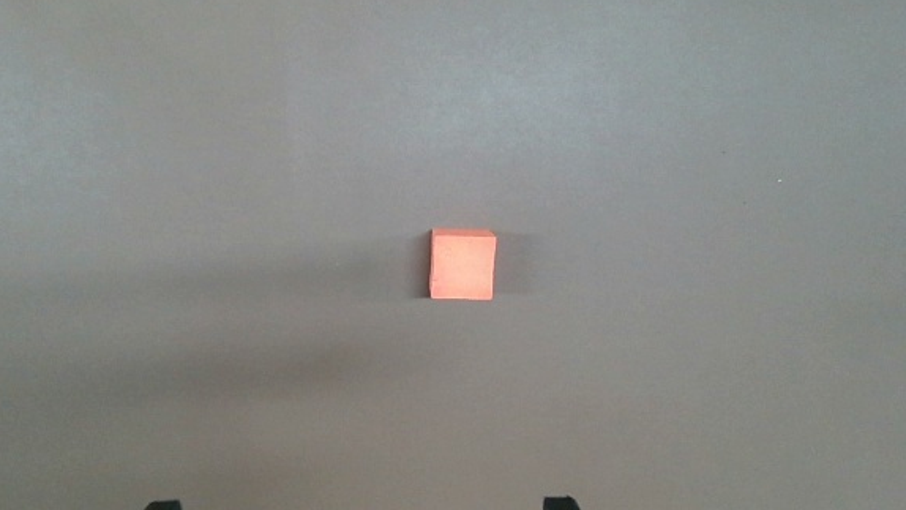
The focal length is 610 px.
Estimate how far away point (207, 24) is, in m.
0.595
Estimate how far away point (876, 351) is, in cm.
65.2
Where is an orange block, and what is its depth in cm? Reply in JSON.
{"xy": [461, 270], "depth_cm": 59.3}
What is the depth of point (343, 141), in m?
0.617
